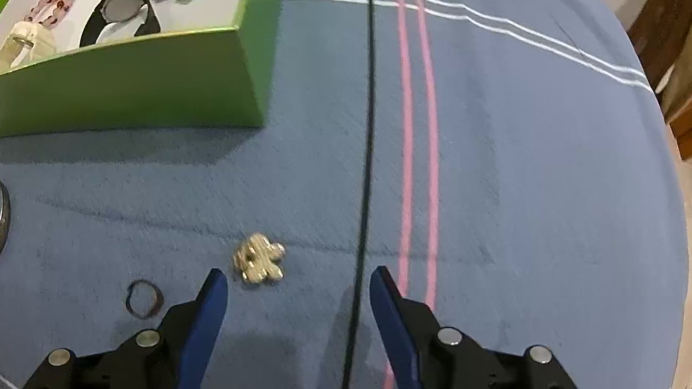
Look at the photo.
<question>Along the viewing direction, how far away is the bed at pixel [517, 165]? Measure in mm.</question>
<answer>Close to 157mm.</answer>
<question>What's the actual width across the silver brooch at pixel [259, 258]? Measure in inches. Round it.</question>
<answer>Something like 1in.</answer>
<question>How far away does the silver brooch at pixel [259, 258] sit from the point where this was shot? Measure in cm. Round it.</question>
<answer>14cm, roughly.</answer>
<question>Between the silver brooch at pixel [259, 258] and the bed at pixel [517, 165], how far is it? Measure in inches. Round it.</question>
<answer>Straight line: 6in.</answer>
